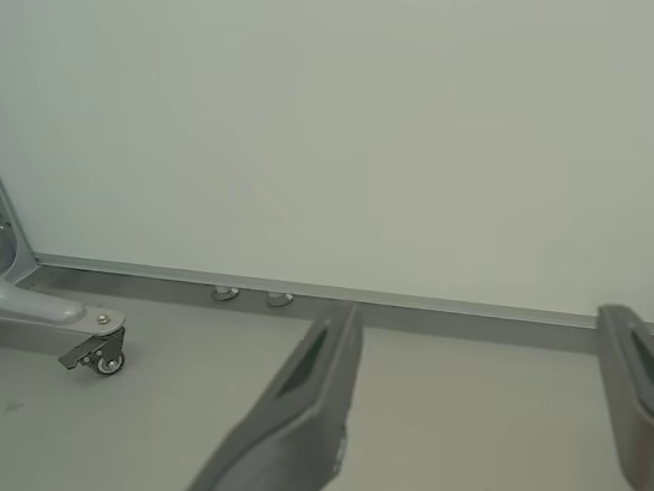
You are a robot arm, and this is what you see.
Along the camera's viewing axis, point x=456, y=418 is 662mm out.
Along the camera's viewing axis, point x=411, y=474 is 610mm out.
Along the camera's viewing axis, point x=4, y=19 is 758mm out.
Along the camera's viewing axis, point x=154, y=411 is 751mm out.
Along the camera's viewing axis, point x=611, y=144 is 571mm out.
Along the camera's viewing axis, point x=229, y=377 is 780mm out.
